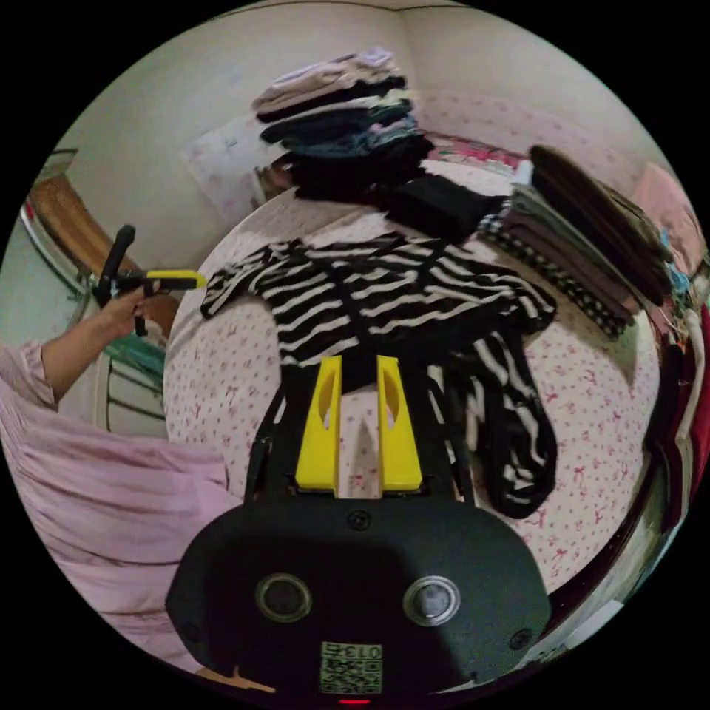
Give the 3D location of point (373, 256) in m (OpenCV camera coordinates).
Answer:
(0.025, -0.159, 0.293)

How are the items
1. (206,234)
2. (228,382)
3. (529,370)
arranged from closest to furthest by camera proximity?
(529,370)
(228,382)
(206,234)

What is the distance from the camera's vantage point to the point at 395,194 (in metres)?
0.285

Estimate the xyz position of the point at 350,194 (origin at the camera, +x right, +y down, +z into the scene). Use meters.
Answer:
(-0.014, -0.371, 0.378)

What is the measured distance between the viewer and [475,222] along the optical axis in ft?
0.888

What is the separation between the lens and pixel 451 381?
0.182 meters

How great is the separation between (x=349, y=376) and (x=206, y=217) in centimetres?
181.5

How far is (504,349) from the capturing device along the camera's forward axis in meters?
0.199

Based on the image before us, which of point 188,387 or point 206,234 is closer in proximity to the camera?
point 188,387

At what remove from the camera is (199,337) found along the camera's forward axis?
0.993 feet

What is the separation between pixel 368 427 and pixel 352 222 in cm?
37.5

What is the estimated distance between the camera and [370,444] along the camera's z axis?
0.610 feet

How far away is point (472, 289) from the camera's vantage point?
0.777ft

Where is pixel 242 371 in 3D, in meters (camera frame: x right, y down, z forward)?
(-0.151, 0.015, 0.251)

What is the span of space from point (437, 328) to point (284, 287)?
0.227 metres

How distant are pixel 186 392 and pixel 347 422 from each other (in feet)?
0.869

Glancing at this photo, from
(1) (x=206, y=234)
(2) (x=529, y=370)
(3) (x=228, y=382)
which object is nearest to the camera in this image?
(2) (x=529, y=370)

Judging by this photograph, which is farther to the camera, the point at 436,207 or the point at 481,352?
the point at 436,207

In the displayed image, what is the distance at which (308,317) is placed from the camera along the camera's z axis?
25.7cm

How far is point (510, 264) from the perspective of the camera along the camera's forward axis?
0.834 ft

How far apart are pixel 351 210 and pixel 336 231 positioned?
0.088 meters

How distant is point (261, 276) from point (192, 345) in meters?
0.173

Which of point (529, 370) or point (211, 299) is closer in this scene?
point (529, 370)
